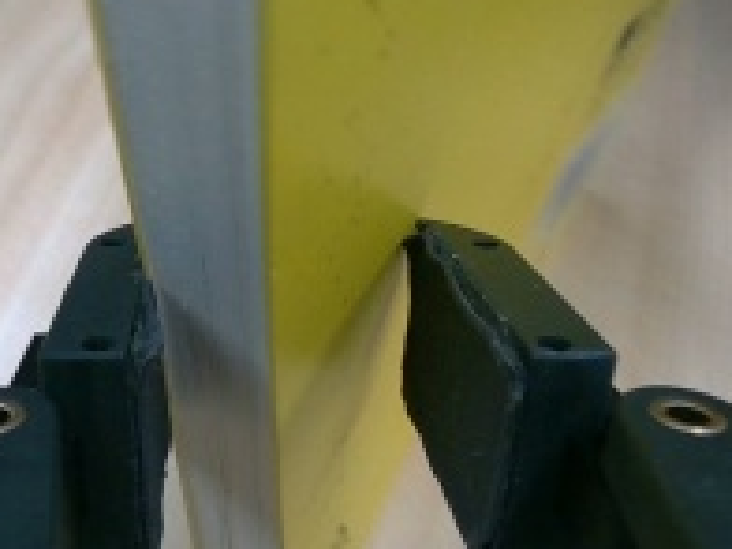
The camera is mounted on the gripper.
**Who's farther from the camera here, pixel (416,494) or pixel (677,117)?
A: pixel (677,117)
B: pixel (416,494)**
A

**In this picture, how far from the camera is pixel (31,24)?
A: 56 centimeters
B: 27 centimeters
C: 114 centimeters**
B

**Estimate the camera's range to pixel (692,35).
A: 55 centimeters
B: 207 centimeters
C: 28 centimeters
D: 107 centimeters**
C

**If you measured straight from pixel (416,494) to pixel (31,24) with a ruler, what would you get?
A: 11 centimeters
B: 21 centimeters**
B

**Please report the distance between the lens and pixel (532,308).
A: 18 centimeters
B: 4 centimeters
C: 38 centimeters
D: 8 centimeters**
D

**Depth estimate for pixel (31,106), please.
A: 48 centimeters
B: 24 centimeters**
B

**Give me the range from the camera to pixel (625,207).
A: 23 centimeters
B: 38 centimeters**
A

